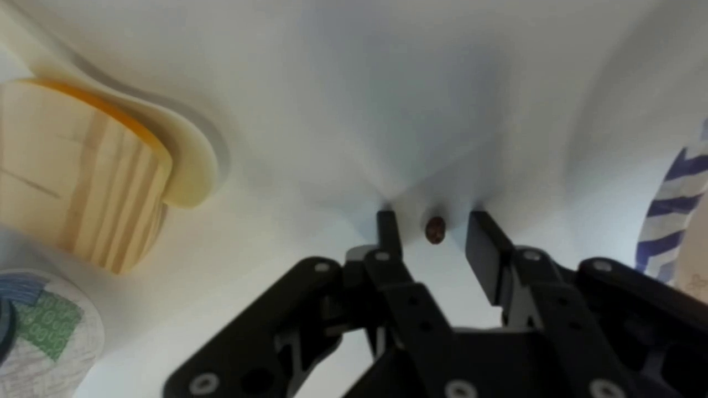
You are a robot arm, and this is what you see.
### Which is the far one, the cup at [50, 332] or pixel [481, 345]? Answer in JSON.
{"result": "cup at [50, 332]"}

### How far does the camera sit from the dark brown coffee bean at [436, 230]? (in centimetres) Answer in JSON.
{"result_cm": 16.7}

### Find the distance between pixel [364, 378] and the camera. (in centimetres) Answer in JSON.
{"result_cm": 8.4}

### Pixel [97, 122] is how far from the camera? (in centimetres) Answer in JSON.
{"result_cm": 13.9}

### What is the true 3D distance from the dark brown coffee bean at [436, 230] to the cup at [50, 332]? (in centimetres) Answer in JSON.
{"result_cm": 15.7}

